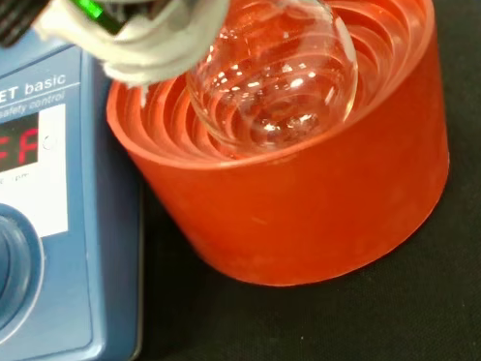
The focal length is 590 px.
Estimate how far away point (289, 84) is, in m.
0.17
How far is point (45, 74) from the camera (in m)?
0.18
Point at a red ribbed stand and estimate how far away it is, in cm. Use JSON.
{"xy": [302, 204], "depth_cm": 14.6}
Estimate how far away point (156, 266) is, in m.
0.19
